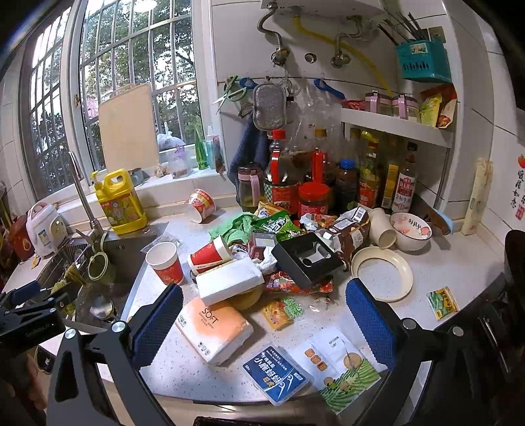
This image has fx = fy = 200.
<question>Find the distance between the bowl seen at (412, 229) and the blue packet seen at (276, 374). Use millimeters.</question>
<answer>497</answer>
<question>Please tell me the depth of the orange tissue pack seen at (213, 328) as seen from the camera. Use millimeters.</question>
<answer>269</answer>
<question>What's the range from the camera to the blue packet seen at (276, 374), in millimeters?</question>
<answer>218</answer>
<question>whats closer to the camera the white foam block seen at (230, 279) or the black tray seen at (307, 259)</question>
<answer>white foam block</answer>
